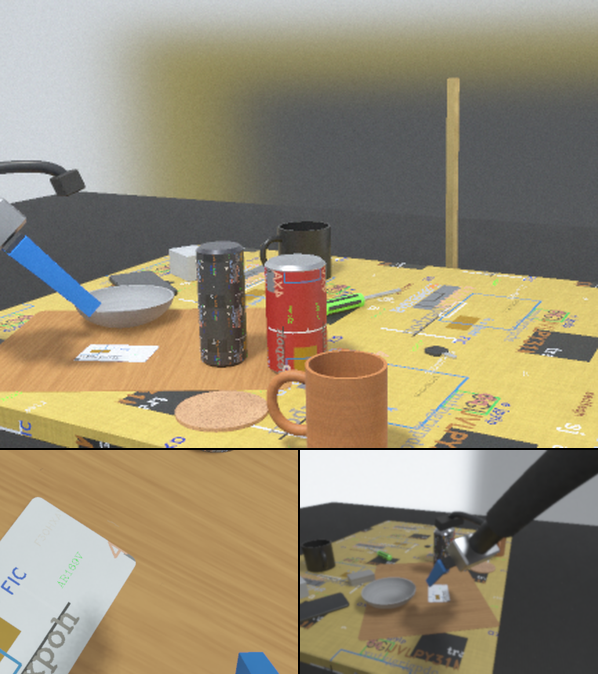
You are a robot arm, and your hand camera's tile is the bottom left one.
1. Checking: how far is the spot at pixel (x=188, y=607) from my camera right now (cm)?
20.6
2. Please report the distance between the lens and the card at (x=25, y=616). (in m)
0.186
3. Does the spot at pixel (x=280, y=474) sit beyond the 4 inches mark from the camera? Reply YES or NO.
YES
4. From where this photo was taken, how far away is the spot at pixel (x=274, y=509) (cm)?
23.1
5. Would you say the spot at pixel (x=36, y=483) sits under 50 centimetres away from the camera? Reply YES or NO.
YES
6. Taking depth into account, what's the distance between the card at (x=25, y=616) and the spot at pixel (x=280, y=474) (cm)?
14.2
